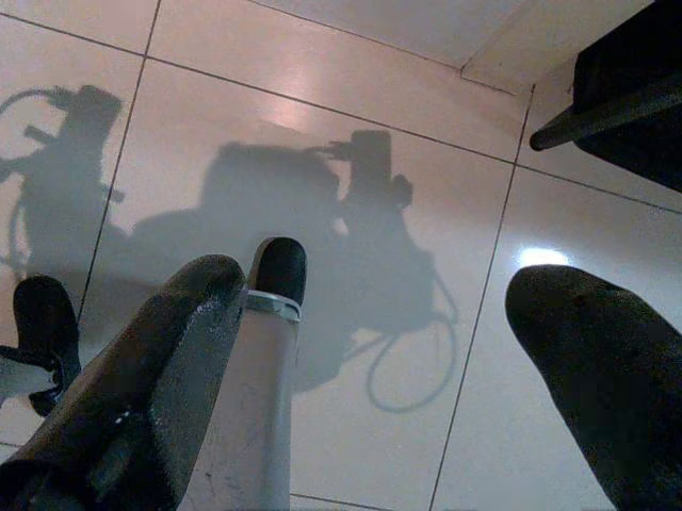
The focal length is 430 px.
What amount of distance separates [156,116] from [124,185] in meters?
0.105

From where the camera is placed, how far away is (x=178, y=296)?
0.077m

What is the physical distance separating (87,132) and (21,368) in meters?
0.311

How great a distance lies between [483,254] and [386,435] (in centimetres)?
31.6

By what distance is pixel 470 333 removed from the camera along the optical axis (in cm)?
66.6

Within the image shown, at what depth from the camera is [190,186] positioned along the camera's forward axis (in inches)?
23.71

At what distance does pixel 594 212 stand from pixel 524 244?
12.5 cm

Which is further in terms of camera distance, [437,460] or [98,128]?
[437,460]

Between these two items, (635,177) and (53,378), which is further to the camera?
(635,177)

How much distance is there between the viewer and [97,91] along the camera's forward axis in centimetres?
58.1

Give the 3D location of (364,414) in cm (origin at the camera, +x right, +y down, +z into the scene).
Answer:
(3.4, 25.0, 65.8)

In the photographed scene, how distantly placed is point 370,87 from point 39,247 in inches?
20.21

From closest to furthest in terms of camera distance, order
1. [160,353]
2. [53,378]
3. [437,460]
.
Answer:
[160,353] → [53,378] → [437,460]

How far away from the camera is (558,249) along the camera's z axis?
67.3 cm

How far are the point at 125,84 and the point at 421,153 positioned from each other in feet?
1.391

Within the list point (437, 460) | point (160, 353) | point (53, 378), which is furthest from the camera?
point (437, 460)

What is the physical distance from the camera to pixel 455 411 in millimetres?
674

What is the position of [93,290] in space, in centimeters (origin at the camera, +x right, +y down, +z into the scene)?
(-35.0, 5.5, 60.2)

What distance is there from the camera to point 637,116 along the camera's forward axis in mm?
474

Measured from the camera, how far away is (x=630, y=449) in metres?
0.067

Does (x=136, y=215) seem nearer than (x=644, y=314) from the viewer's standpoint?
No

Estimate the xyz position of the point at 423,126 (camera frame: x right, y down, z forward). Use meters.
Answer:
(0.119, -0.184, 0.634)

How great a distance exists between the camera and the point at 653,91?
1.460 ft
